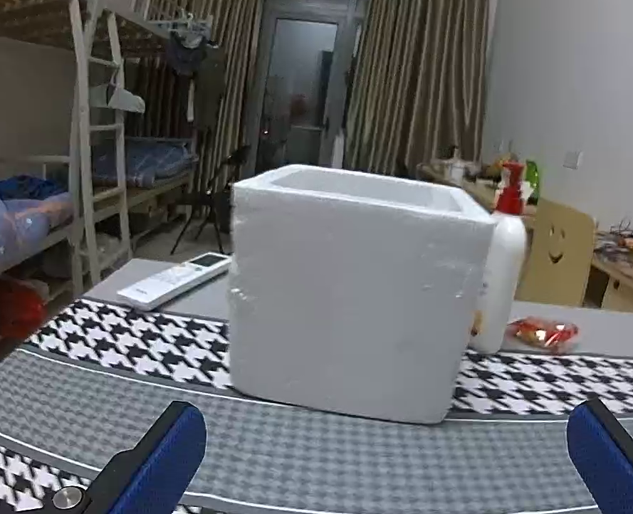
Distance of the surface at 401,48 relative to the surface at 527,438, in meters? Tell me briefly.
Around 3.80 m.
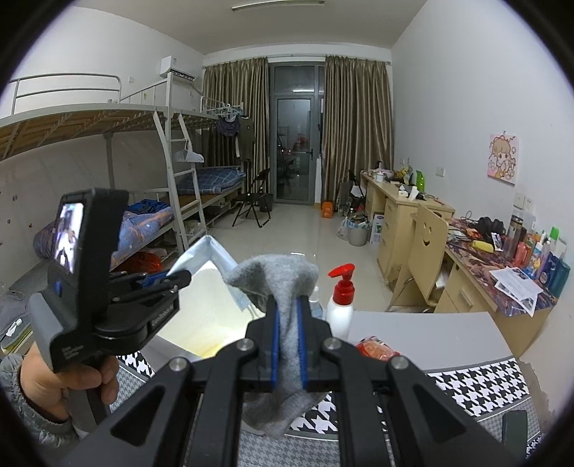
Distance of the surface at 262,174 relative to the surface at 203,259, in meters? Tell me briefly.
Around 2.58 m.
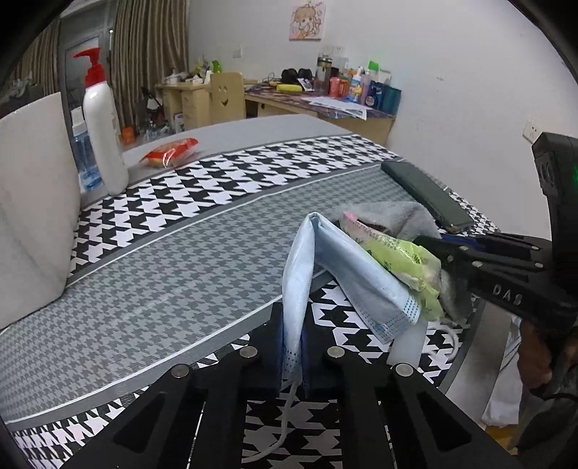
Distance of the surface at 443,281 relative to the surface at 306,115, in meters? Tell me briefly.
Around 0.53 m.
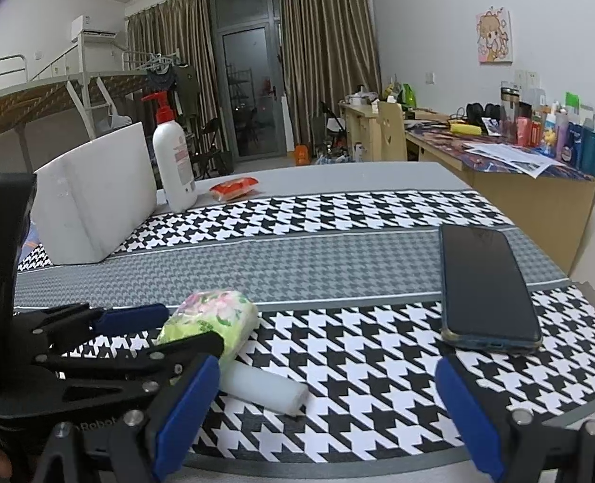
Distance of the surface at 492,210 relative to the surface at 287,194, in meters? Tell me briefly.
Around 0.30 m.
